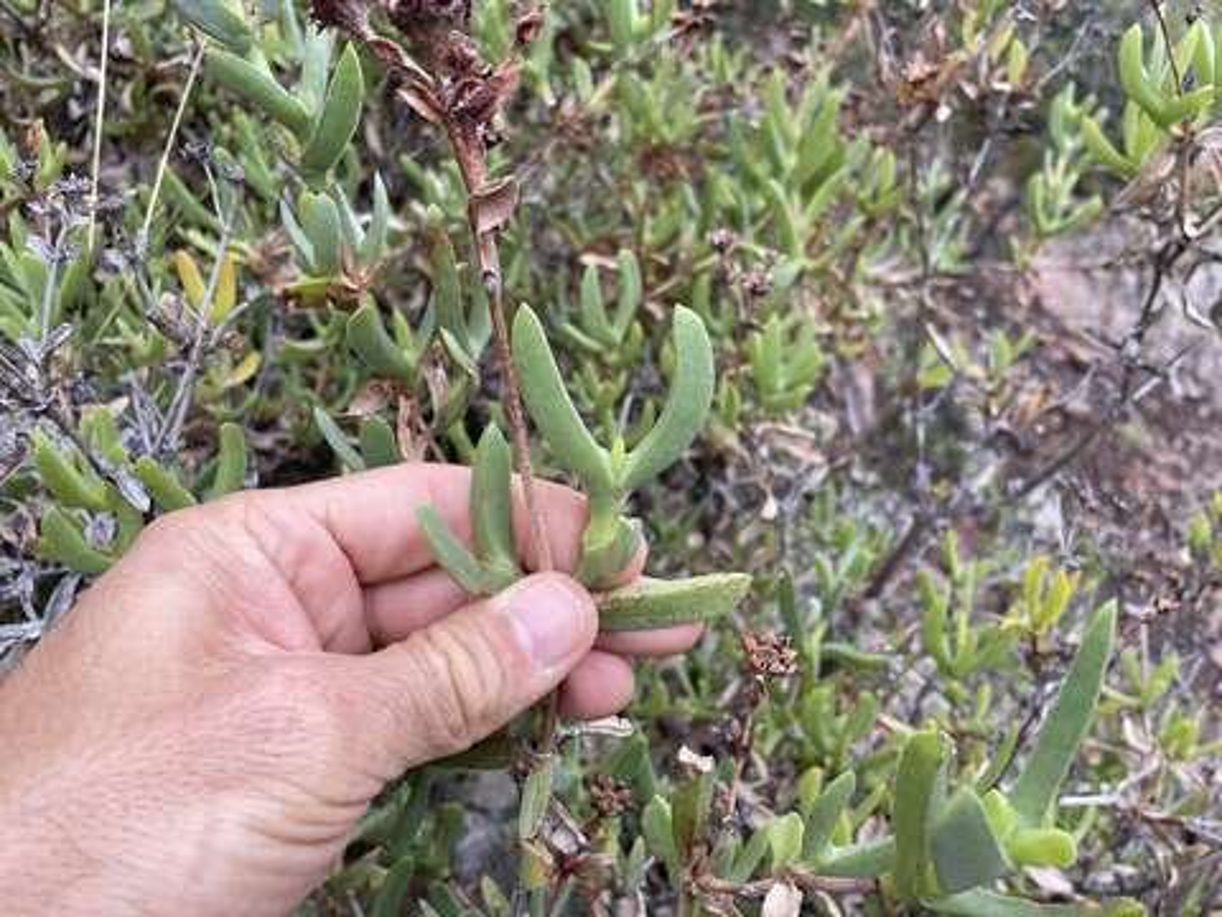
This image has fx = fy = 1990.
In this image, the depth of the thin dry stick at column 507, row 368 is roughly 350 millimeters.
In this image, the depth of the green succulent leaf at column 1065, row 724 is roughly 327 millimeters.
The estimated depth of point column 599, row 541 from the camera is 370 millimeters.
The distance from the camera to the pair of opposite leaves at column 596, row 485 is 359 millimeters.
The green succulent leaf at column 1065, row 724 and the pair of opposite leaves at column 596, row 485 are 92 millimeters apart.
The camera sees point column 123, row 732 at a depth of 367 millimeters.
